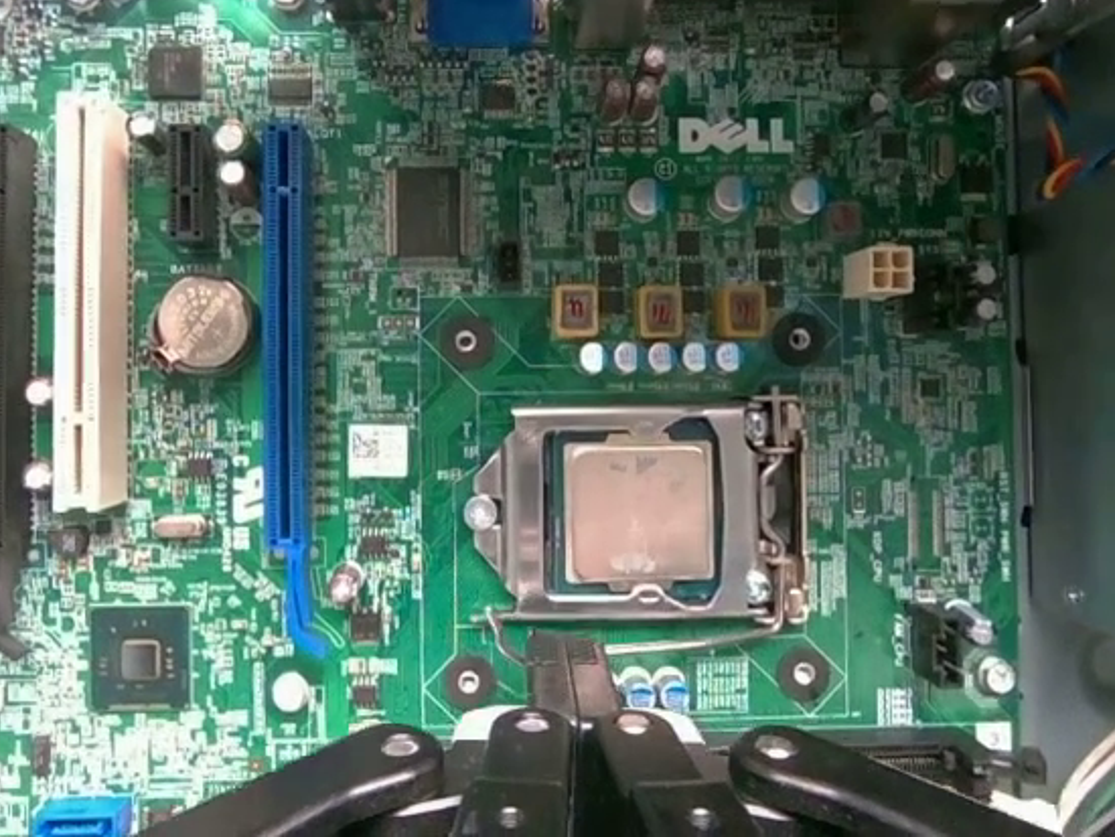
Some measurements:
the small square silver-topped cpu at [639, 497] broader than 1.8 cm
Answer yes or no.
yes

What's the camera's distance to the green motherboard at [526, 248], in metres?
approximately 0.178 m

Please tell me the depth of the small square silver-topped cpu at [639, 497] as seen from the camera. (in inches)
approximately 6.7 in

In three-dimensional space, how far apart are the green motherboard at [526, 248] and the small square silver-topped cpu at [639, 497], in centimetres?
approximately 6.0 cm

